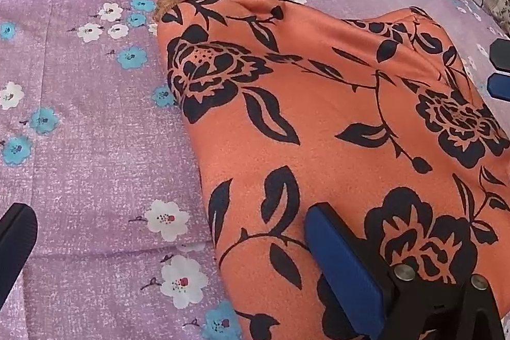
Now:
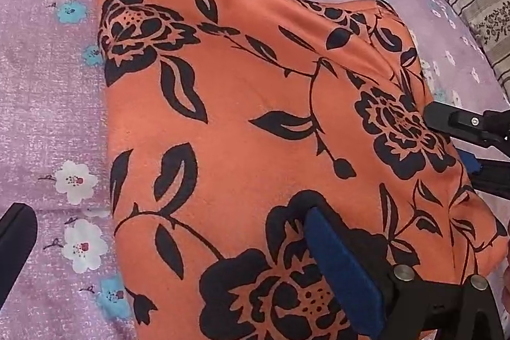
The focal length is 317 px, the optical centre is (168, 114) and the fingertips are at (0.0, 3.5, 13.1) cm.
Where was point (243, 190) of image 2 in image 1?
[343, 199]
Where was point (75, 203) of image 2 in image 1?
[171, 240]
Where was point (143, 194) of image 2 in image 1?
[250, 219]
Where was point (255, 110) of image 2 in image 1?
[338, 126]
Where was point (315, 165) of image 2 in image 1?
[397, 166]
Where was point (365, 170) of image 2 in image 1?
[438, 164]
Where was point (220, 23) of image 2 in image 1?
[282, 52]
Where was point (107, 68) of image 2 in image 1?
[188, 106]
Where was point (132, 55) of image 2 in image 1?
[213, 91]
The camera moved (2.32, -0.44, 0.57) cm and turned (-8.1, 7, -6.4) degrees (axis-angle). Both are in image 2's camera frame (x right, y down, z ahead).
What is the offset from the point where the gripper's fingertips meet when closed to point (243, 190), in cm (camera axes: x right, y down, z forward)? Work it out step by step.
Match in image 1: (343, 199)
Lens distortion: too large to triangulate
Depth by eye ≈ 11.1 cm
Right of the camera ≈ 2.8 cm
Down from the camera ≈ 2.8 cm
Offset = (right, down, depth) - fingertips = (2.8, 2.8, 11.1) - (0.0, 3.5, 13.1) = (2.8, -0.7, -2.0) cm
Between the fingers? maybe
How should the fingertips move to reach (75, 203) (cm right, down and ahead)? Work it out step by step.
Match in image 1: (171, 240)
Lens distortion: too large to triangulate
Depth by eye ≈ 15.0 cm
Right of the camera ≈ -4.7 cm
Down from the camera ≈ 4.5 cm
Offset = (right, down, depth) - fingertips = (-4.7, 4.5, 15.0) - (0.0, 3.5, 13.1) = (-4.7, 1.0, 1.9) cm
Between the fingers? no
